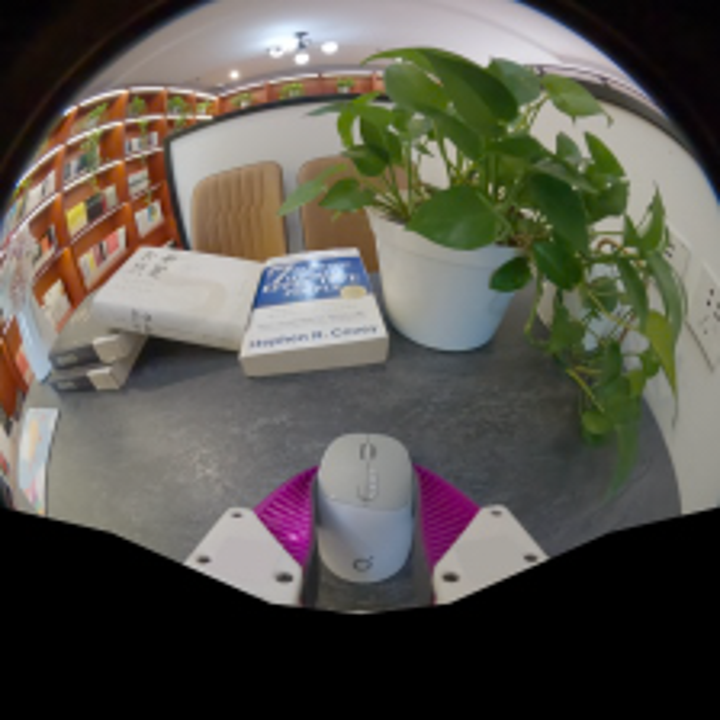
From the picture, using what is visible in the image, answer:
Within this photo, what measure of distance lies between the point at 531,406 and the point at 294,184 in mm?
1197

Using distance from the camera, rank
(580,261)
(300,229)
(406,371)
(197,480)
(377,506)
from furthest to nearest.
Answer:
(300,229)
(406,371)
(197,480)
(580,261)
(377,506)

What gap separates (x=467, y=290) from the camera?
0.216 meters

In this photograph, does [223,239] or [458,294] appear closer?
[458,294]

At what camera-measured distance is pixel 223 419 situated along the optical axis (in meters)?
0.228

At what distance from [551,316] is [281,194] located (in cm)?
101.2

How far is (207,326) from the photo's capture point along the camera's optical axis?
25.6 centimetres

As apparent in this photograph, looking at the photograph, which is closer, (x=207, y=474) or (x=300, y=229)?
(x=207, y=474)

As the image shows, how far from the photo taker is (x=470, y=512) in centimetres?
9.5

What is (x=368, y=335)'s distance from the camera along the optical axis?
0.839ft

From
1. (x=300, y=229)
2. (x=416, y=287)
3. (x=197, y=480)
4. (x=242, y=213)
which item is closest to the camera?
(x=197, y=480)

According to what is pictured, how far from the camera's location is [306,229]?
77.2 centimetres

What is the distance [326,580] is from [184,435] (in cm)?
17.4

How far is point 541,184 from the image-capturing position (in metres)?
0.102

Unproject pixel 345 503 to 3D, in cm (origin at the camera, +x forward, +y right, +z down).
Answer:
(11.4, -0.7, 6.4)

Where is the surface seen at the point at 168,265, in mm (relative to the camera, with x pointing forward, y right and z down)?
(288, -251, -123)

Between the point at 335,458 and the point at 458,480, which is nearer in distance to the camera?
the point at 335,458

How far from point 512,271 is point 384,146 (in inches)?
5.50

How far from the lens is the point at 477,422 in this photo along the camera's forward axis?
22.2cm

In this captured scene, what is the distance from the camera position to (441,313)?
24.3 centimetres

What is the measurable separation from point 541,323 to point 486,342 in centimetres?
11.0

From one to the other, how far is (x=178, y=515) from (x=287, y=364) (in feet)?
0.565

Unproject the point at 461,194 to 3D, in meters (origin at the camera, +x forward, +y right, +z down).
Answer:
(0.119, 0.051, -0.084)
